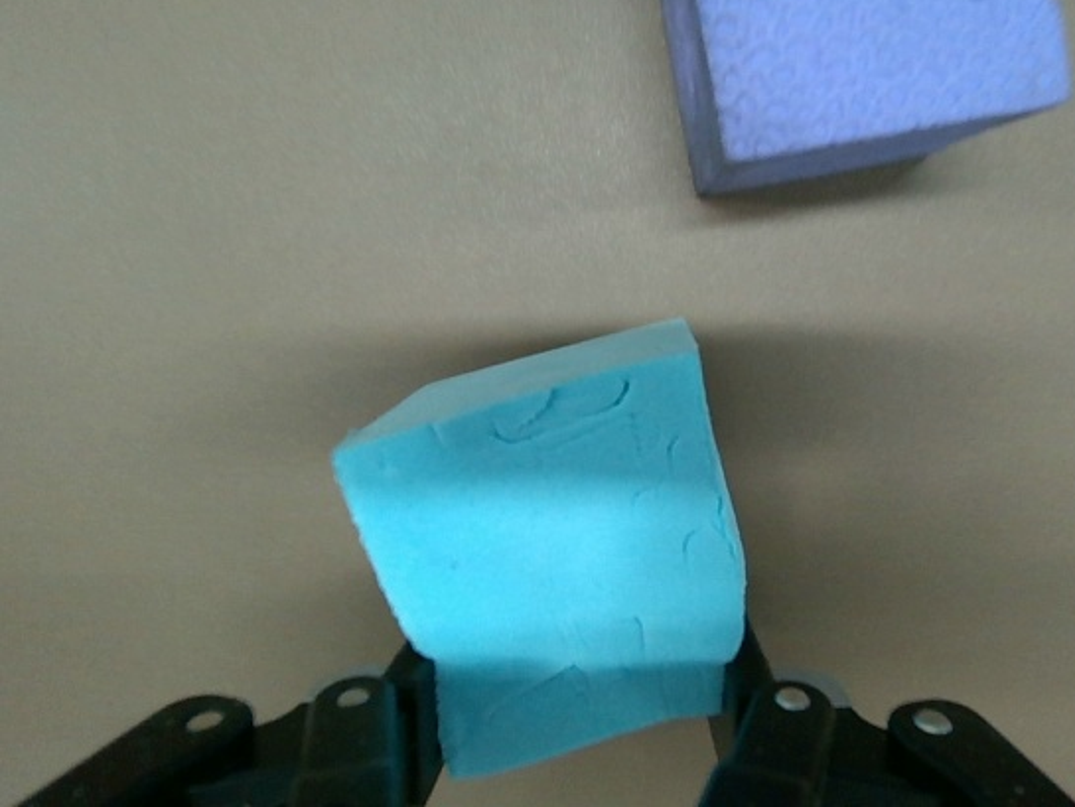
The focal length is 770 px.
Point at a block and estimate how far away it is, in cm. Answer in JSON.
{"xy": [541, 506], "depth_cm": 11.7}
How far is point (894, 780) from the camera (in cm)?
10.3
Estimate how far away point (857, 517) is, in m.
0.199
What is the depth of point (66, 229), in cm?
18.9
